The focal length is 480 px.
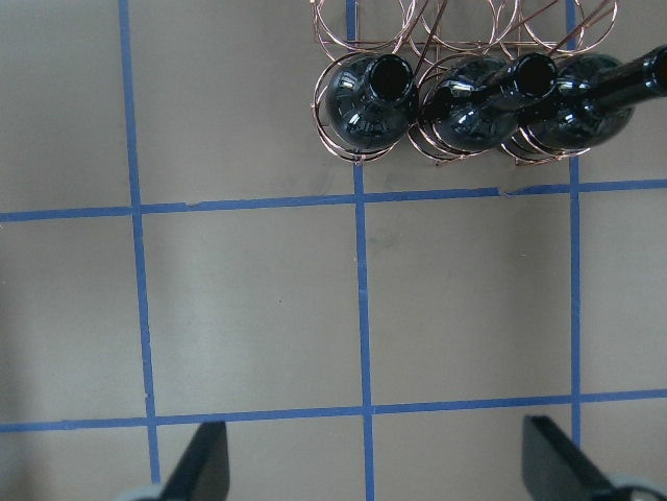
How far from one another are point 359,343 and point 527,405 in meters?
0.204

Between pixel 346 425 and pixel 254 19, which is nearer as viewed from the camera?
pixel 254 19

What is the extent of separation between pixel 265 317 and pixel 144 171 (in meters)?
0.205

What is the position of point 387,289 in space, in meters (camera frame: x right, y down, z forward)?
(0.057, 0.043, 0.536)

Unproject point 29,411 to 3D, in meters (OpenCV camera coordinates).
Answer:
(-0.345, 0.181, 0.543)

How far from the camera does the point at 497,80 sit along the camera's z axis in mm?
302

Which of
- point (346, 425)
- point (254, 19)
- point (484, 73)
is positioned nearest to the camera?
point (484, 73)

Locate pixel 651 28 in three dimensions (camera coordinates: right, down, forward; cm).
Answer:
(34.0, -23.8, 51.6)

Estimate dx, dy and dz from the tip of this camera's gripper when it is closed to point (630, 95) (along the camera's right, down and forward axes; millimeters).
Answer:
(175, -156, 145)

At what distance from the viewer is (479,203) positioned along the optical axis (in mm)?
529

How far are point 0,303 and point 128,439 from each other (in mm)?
208

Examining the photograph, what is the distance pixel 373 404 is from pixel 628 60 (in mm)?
467

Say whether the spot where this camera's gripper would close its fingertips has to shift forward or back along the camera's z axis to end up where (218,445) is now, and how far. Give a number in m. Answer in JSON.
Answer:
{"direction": "back", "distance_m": 0.026}

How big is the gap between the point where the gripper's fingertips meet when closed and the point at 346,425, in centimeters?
41.1

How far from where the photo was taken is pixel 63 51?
513 mm

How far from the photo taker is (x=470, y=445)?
550 mm

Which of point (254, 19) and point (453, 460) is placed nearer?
point (254, 19)

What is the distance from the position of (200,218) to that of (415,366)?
0.288m

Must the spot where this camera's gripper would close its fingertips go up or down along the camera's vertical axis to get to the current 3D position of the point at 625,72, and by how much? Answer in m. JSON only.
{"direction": "up", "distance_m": 0.170}

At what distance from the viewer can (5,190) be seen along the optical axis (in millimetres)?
524

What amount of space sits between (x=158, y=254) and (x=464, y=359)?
357 mm

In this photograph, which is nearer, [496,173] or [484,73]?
[484,73]

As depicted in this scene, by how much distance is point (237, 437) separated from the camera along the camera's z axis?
1.796 ft

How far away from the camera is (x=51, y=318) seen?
53.5 centimetres

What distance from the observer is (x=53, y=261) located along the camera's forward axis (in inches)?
20.89

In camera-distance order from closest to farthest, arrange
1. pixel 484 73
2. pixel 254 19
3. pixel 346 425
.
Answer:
pixel 484 73 < pixel 254 19 < pixel 346 425

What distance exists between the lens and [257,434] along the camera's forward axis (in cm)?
54.7
